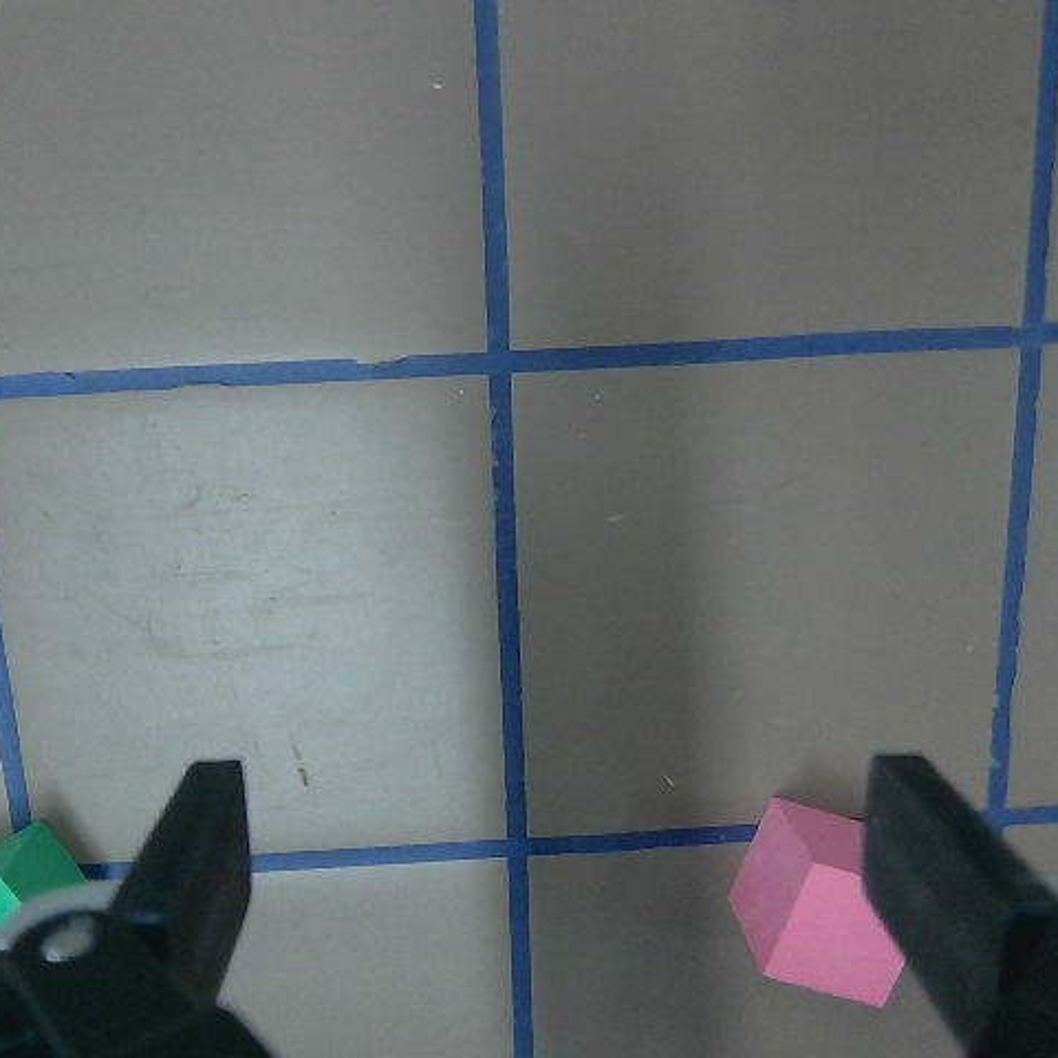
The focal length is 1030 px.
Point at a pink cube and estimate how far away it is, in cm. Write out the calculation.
Location: (812, 926)
Opposite edges: (800, 983), (848, 821)
Apparent size = √((848 − 800)² + (983 − 821)²) = 169 px
Real size ≈ 7.8 cm
Distance from the camera = focal length × real size ÷ apparent size = 1030 × 7.8 ÷ 169 = 47.5 cm
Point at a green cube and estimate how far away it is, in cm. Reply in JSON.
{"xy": [29, 865], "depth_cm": 47.5}
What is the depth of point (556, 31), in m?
0.428
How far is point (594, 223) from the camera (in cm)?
44.6
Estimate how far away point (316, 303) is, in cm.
45.0
